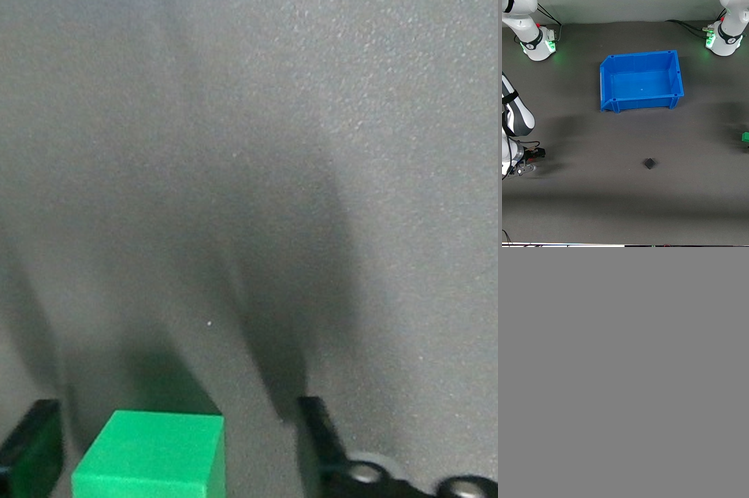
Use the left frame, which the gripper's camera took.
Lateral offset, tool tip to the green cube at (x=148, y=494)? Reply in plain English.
For the fingers to line up with the green cube at (x=148, y=494), the hand should shift 0.6 cm left.
